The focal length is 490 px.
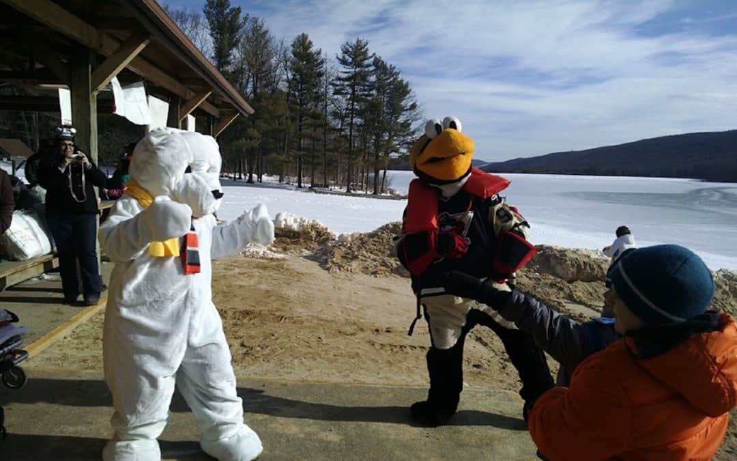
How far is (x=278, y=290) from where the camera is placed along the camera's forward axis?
22.2 feet

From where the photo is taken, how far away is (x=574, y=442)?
1364mm

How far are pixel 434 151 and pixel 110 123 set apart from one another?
2987cm

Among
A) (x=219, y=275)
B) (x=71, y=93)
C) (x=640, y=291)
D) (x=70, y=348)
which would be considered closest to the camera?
(x=640, y=291)

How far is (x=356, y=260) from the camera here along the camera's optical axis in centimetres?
903

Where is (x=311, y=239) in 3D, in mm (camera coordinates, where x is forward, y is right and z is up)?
(10617, -1237, -193)

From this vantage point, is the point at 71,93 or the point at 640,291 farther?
the point at 71,93

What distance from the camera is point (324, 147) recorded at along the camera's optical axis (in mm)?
36500

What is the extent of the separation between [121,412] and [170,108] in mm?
7737

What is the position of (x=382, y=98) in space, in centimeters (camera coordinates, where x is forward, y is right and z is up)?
(3516, 101, 946)

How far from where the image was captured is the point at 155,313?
6.85 feet

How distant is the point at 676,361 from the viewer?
1212mm

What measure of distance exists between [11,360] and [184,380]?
1.12 metres

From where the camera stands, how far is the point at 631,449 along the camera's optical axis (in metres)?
1.34

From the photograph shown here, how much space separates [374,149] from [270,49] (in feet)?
34.0

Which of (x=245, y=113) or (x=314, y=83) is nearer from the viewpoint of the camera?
(x=245, y=113)

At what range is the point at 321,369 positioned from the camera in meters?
4.02

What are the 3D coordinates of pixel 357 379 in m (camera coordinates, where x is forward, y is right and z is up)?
(3.87, -0.09, -1.18)

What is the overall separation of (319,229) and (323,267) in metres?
2.31

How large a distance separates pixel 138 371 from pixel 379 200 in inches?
919

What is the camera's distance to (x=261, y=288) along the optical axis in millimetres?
6785

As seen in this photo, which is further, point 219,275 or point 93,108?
point 219,275

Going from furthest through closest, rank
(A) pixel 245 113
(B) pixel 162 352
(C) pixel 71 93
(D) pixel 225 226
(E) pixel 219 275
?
(A) pixel 245 113
(E) pixel 219 275
(C) pixel 71 93
(D) pixel 225 226
(B) pixel 162 352
